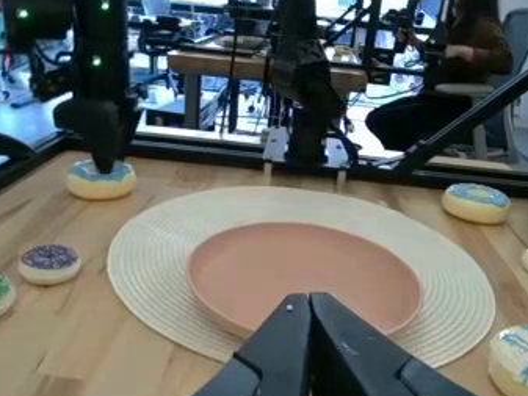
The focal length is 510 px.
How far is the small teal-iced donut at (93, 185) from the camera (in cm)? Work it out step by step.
Real span ≈ 7.7 cm
Opposite edges: (68, 180), (135, 180)
Span in pixels = 135 - 68 = 67 px
Depth = focal length · real span / span in pixels = 510 · 7.7 / 67 = 58.6 cm
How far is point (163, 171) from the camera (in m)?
0.72
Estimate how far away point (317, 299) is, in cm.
10.2
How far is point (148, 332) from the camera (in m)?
0.38
